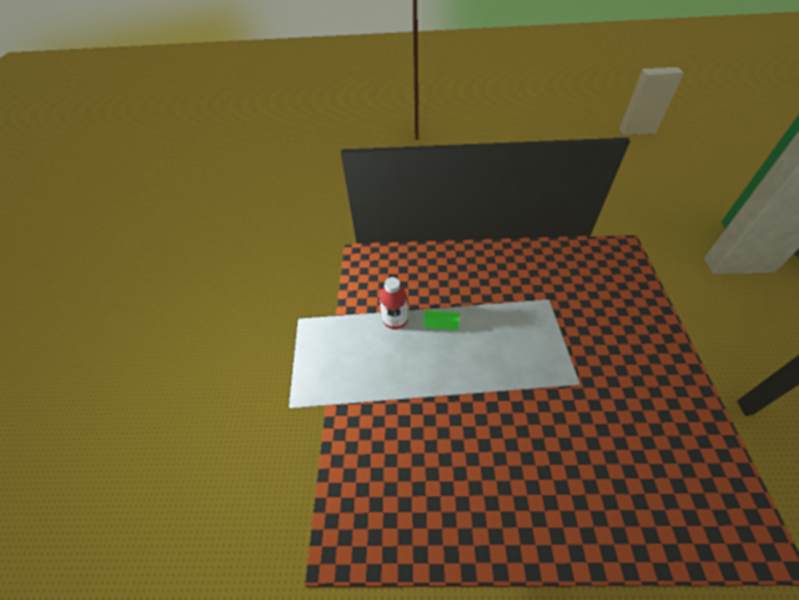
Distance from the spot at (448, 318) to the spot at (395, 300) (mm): 132
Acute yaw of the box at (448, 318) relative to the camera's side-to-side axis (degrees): 8
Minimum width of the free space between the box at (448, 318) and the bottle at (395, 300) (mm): 39
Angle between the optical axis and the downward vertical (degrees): 38
